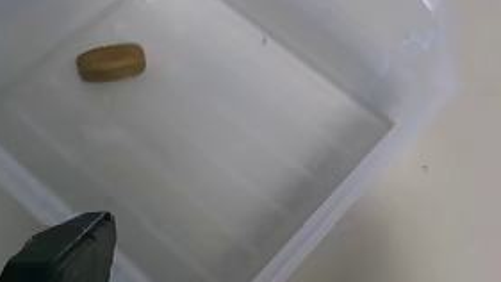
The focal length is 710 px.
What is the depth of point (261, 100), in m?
0.207
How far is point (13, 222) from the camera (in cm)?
18.7
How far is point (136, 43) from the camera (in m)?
0.215
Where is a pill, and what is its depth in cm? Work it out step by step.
Location: (106, 63)
Opposite edges: (77, 68), (146, 57)
Size in the image = √((146 − 77)² + (68 − 57)²) = 70 px
True size ≈ 2.0 cm
Distance from the camera = focal length × true size ÷ size in the image = 710 × 2.0 ÷ 70 = 20.3 cm
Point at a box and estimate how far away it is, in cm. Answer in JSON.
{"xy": [300, 49], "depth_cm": 21.4}
